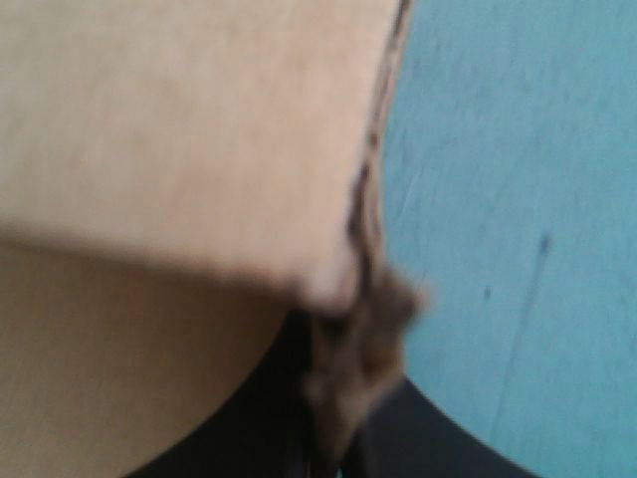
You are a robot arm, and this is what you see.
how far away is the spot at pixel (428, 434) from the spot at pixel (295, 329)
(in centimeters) 4.3
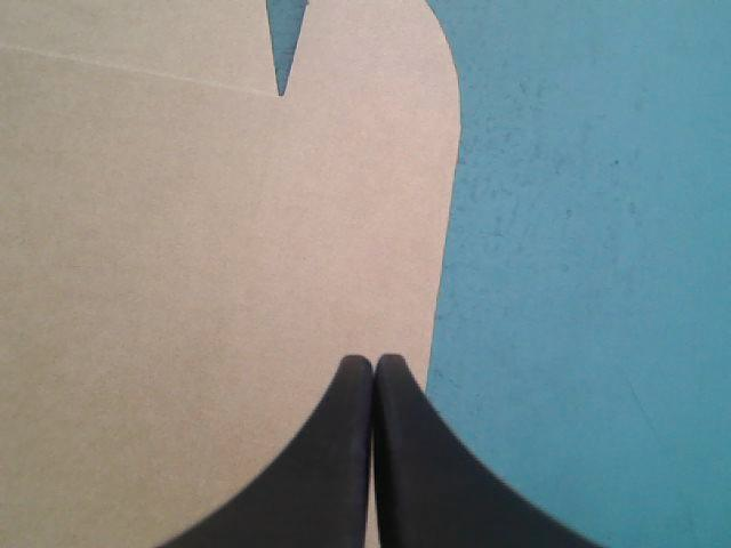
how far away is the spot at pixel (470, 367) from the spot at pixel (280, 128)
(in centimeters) 16.2
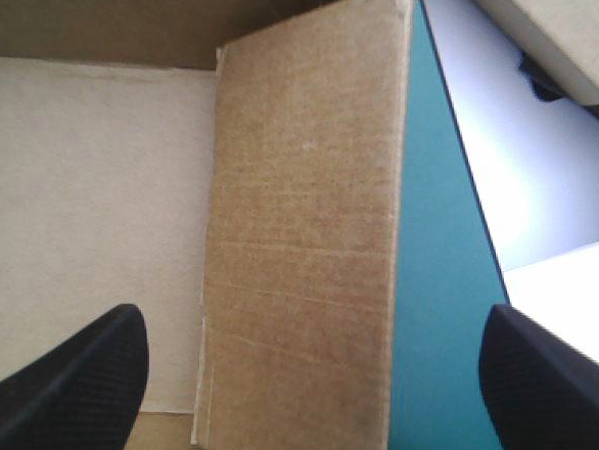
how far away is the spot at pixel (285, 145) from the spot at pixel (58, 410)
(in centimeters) 13.0
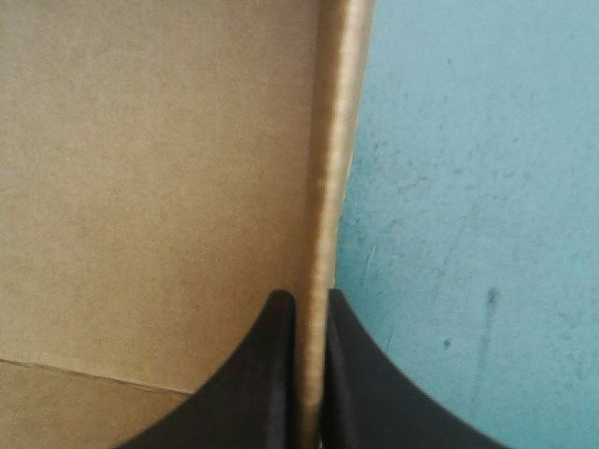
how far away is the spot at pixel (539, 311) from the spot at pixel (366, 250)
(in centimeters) 10.3
